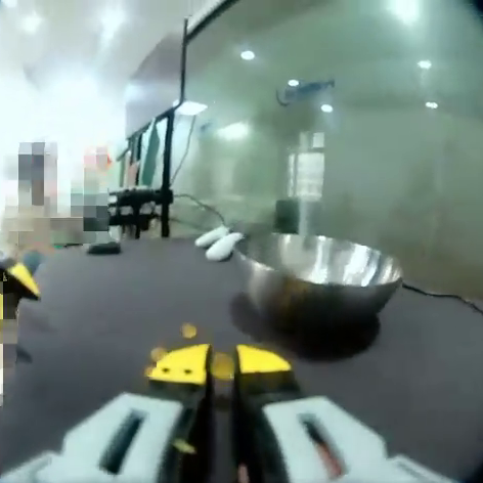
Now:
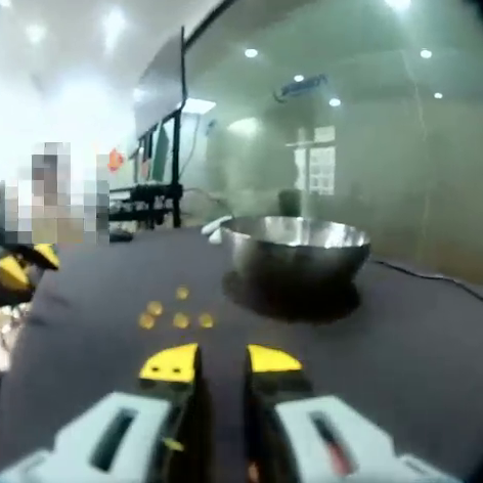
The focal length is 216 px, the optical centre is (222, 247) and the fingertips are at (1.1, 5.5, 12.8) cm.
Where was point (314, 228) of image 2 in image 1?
[334, 252]
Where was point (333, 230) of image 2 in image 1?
[353, 253]
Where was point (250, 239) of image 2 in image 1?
[273, 273]
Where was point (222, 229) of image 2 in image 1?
[235, 252]
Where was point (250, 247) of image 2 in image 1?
[273, 282]
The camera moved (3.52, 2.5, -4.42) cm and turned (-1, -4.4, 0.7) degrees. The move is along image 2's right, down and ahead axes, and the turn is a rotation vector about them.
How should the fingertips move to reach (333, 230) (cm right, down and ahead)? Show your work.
Match in image 1: (353, 253)
Lens distortion: too large to triangulate
Estimated depth: about 31.3 cm
Right of the camera: about 17.7 cm
Down from the camera: about -2.7 cm
Offset = (right, down, depth) - fingertips = (17.7, -2.7, 31.3) - (1.1, 5.5, 12.8) = (16.6, -8.2, 18.5) cm
If I closed now, would that point be between the fingertips? no
